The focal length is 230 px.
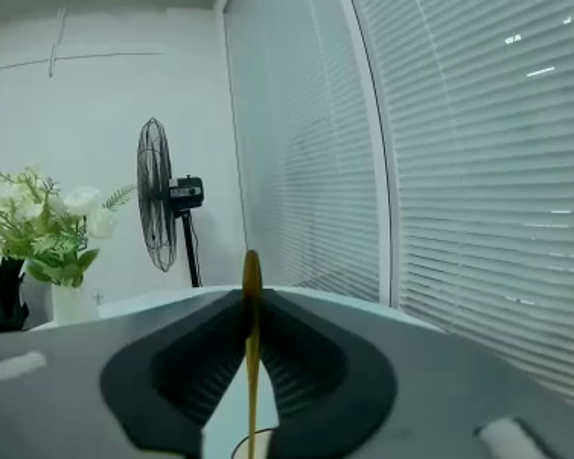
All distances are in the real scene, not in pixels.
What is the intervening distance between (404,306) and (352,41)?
69.3 centimetres

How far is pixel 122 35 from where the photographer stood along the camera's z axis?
1.092 metres

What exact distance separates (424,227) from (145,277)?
1.699 m

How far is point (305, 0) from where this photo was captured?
555 millimetres

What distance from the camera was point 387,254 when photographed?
0.572 m

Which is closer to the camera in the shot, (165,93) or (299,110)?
(299,110)

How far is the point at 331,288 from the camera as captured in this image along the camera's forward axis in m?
0.835

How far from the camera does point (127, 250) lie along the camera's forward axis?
142.0 centimetres

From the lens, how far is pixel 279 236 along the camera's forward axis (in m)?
1.136

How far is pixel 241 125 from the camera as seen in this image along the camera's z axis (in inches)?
51.25

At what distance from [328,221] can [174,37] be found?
1.851m

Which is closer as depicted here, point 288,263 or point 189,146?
point 288,263

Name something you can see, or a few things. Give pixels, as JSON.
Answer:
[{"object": "gold spoon", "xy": [250, 373]}]

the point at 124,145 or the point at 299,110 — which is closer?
the point at 299,110

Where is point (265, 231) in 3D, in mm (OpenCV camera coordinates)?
(-115, 14, 1272)

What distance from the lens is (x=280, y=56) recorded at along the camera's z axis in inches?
30.68

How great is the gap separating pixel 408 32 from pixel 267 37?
2.440ft

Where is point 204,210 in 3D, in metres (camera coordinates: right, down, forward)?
(-0.583, -0.123, 1.576)
